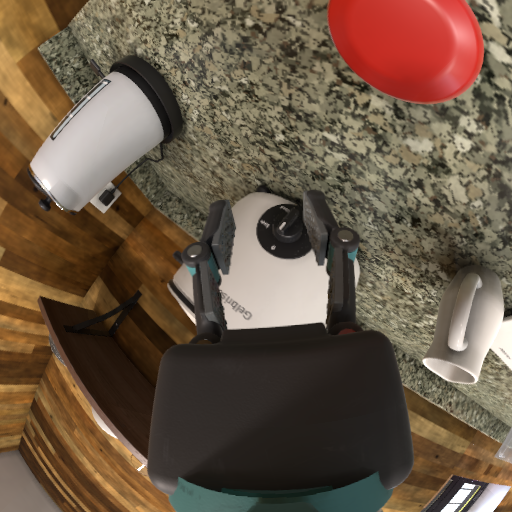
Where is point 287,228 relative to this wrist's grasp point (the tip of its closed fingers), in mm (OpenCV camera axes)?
(25, -7, 91)

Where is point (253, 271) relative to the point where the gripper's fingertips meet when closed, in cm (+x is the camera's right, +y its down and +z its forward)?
(-1.1, 3.8, 9.9)

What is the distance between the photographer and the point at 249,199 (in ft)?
0.958

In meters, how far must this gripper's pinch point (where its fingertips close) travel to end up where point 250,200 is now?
0.164

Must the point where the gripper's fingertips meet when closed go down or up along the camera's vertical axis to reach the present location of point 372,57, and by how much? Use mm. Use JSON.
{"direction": "up", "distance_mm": 50}

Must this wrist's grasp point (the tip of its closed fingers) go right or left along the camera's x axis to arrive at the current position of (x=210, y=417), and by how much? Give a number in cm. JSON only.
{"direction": "left", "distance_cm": 1.9}

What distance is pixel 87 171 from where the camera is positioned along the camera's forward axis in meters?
0.209

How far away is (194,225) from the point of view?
0.657 metres

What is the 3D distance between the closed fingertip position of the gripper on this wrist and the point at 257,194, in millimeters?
172

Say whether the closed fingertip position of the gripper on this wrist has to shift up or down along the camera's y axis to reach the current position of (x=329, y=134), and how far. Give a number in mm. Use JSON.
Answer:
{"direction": "up", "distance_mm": 82}

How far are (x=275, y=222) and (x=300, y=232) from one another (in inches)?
1.16

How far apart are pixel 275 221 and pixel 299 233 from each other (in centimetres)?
2.9

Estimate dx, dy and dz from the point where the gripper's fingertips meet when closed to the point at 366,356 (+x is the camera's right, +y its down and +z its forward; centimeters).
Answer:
(2.1, 4.8, -8.7)

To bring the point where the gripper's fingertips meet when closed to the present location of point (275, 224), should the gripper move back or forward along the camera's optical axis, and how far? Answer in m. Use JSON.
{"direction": "forward", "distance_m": 0.101}

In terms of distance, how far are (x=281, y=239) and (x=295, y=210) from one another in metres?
0.035

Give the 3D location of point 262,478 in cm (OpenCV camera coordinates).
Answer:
(0.1, 4.9, 3.0)

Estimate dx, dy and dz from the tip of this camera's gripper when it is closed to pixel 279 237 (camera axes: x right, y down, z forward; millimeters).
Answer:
(18, 1, 101)

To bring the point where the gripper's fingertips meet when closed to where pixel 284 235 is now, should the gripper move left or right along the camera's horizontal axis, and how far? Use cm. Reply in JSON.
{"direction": "right", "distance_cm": 2.2}

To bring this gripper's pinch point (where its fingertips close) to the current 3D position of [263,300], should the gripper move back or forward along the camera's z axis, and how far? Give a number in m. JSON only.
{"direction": "forward", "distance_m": 0.089}

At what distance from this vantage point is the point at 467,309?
0.093 m
